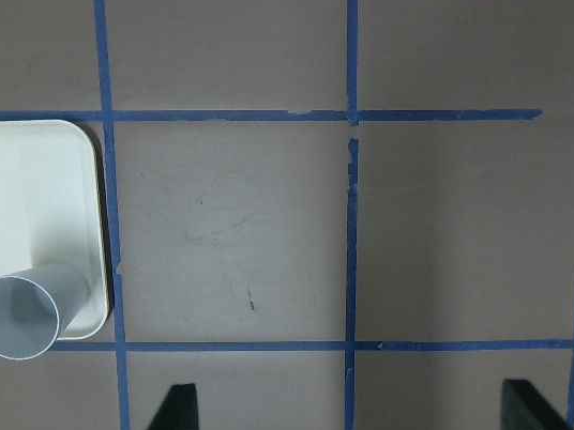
the spot at pixel x=186, y=375 distance from viewpoint (mm):
536
camera range to the spot at pixel x=186, y=47 (mm):
478
the spot at pixel x=297, y=290 depth (mm):
516
the spot at pixel x=164, y=321 depth from viewpoint (mm):
527
